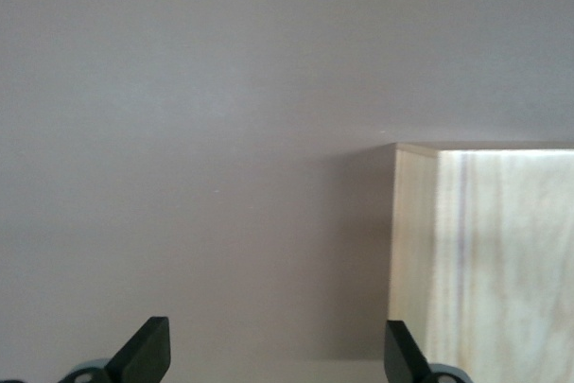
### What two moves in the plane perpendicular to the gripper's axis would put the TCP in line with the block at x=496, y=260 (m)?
Right: 0.244 m, down: 0.030 m

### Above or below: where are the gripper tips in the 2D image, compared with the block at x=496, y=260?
Below

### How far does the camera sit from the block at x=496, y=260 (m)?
About 0.434 m

